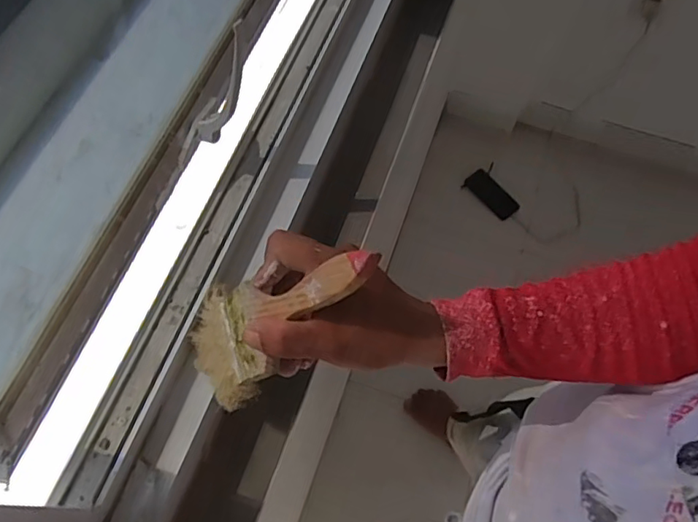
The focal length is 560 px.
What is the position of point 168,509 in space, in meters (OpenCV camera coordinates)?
(-0.127, 0.174, 0.392)

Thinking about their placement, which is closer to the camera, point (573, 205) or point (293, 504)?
point (293, 504)

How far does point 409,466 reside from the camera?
1.276 metres

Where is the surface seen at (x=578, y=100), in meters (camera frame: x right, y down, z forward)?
(0.640, -0.449, 1.557)

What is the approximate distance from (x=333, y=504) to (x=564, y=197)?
1.036 metres

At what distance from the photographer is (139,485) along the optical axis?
1.290 ft

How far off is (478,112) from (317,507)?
1159mm

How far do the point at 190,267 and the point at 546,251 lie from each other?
1.194 m

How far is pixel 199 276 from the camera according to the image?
460 millimetres

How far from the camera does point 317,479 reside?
1239 millimetres

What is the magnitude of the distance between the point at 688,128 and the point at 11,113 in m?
1.971

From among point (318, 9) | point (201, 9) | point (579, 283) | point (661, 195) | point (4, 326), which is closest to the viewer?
point (579, 283)

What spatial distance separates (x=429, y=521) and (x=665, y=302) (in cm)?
104.1

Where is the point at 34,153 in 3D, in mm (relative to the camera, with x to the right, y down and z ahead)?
(-926, -317, 1645)

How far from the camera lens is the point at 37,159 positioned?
160.1cm

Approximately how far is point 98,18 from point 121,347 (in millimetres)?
1270

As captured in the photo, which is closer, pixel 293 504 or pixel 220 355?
pixel 220 355

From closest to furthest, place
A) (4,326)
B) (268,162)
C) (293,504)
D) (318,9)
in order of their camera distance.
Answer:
(268,162) < (318,9) < (293,504) < (4,326)

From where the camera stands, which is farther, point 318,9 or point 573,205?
point 573,205

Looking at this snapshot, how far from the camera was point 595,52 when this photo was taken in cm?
139.4

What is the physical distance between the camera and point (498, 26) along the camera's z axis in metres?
1.373

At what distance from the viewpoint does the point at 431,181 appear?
156.8 centimetres

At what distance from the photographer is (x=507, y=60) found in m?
1.475
